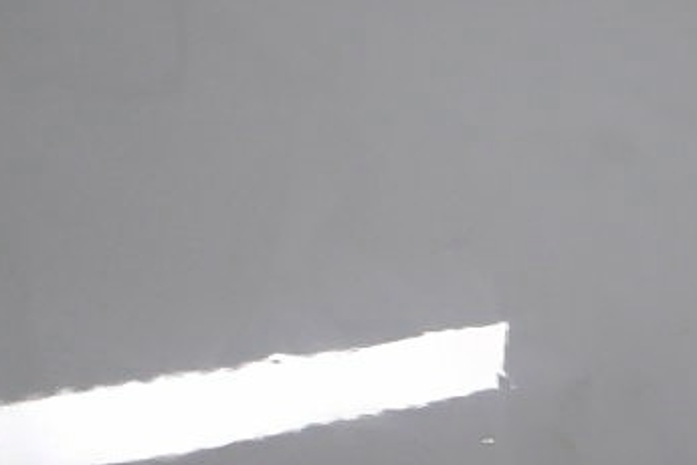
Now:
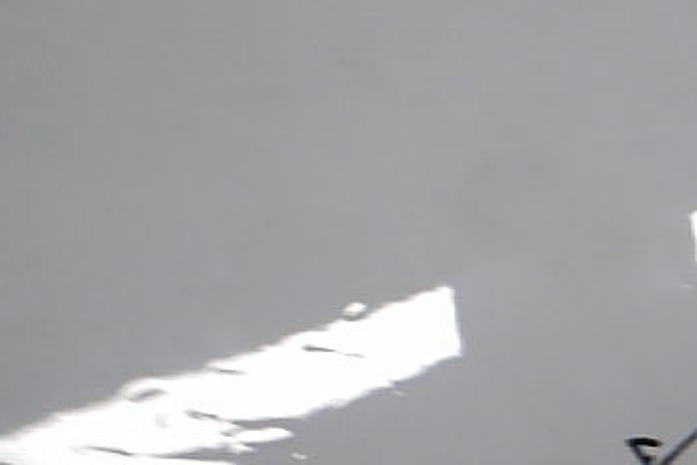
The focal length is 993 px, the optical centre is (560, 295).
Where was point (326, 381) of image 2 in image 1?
out of view
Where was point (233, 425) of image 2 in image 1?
out of view
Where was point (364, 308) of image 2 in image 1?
out of view
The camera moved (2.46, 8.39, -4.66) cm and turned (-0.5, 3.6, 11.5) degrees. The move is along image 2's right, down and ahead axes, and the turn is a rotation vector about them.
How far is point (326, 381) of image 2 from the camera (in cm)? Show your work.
Same point in image 1: out of view, so can't triangulate
Estimated depth ≈ 33.8 cm
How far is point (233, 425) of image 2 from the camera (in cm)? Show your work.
Same point in image 1: out of view, so can't triangulate
Estimated depth ≈ 31.6 cm
